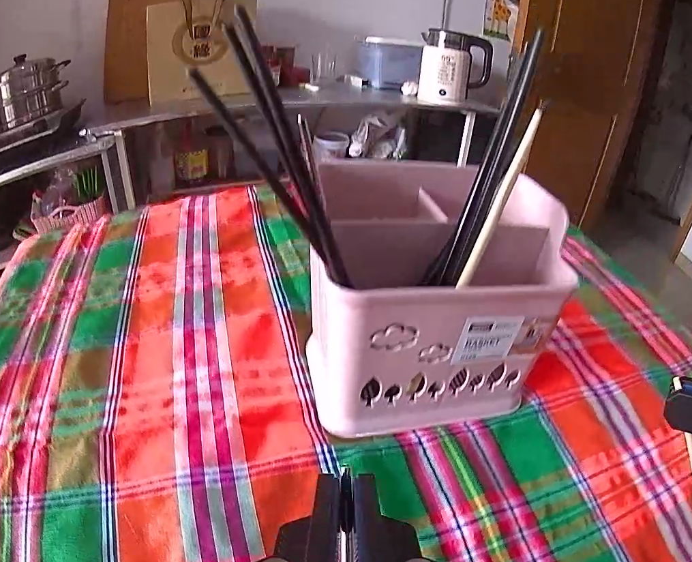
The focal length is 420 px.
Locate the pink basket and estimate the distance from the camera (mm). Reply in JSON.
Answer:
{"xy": [423, 365], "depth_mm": 229}

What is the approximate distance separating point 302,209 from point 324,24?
1477mm

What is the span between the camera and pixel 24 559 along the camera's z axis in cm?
15.0

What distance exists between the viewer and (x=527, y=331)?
23.0cm

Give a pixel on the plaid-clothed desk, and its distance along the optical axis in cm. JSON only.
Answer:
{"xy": [191, 392], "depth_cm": 26.5}

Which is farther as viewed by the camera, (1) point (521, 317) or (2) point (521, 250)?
(2) point (521, 250)

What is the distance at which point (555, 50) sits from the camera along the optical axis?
114.6 centimetres

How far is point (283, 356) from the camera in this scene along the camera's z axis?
0.302 meters

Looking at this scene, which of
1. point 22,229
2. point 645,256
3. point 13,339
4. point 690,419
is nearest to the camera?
point 690,419

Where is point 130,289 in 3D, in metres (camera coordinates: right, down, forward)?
(-0.203, -0.001, 0.361)

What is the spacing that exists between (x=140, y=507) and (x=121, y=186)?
1.036m

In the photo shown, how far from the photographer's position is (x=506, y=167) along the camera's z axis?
20.5cm

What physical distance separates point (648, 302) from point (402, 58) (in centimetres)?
116.2

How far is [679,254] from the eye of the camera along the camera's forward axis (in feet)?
7.457

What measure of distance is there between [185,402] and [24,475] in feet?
0.428

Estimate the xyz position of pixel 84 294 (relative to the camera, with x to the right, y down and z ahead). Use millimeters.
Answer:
(-255, 0, 354)

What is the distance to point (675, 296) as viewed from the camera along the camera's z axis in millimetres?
1903

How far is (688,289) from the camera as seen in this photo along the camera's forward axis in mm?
2016

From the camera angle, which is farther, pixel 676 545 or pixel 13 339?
pixel 13 339
